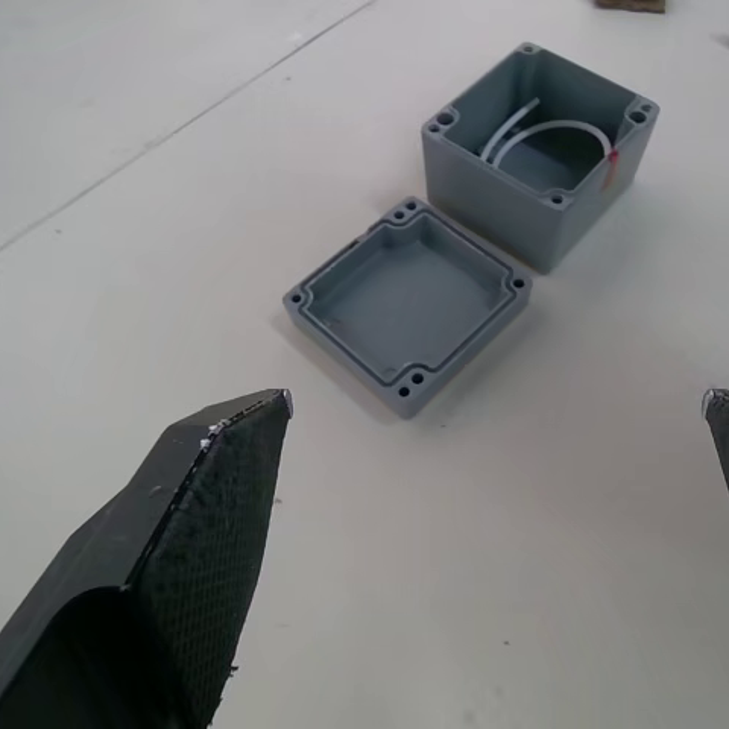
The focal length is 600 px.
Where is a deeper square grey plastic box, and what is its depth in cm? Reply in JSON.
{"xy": [536, 204], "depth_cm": 23.3}
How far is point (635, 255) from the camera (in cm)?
26.5
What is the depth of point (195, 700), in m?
0.065
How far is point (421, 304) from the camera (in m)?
0.252
